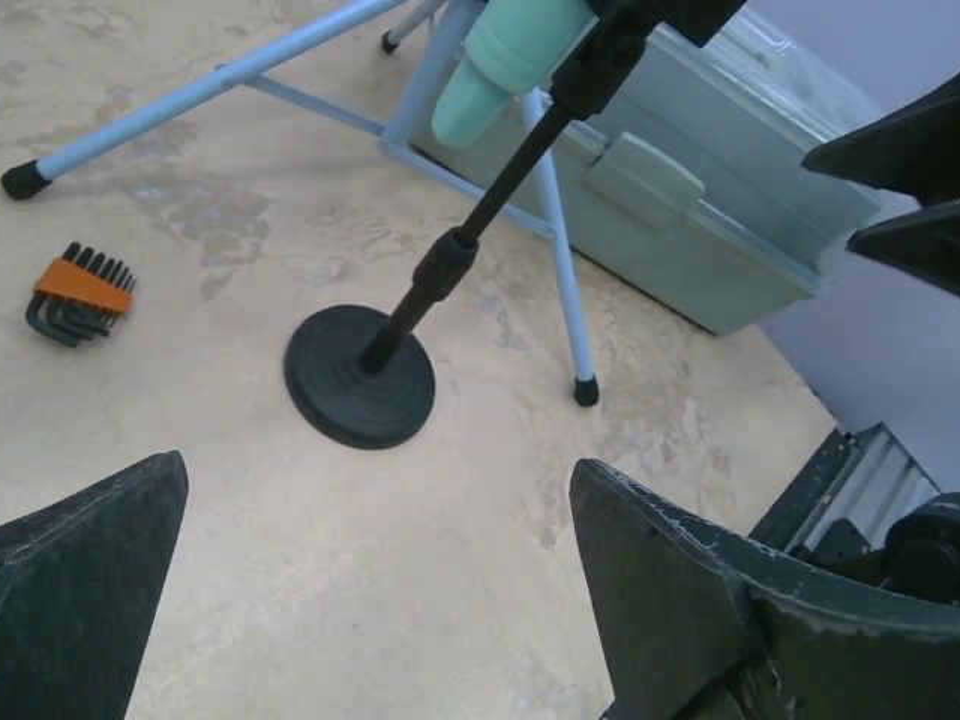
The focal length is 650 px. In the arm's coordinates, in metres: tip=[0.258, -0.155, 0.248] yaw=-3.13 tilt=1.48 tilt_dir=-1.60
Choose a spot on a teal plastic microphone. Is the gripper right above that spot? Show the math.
Teal plastic microphone: pixel (525, 30)
Where the gripper would land: (202, 668)
Offset right in the image ≈ 0.033 m
Offset up in the image ≈ 0.155 m
Image right, in the arm's axes = (cos(yaw), sin(yaw)) = (cos(-3.13), sin(-3.13)) = (-1.000, -0.012)
Image up, in the arm's axes = (-sin(yaw), cos(yaw)) = (0.012, -1.000)
Move = offset right × image right + offset up × image up = 0.033 × (-1.000, -0.012) + 0.155 × (0.012, -1.000) = (-0.031, -0.155) m
Target = tip + move = (0.258, -0.155) + (-0.031, -0.155) = (0.227, -0.310) m
Distance to move = √((-0.031)² + (-0.155)²) = 0.158 m
Lined up (within 0.02 m)? 0.158 ≥ 0.02, so no
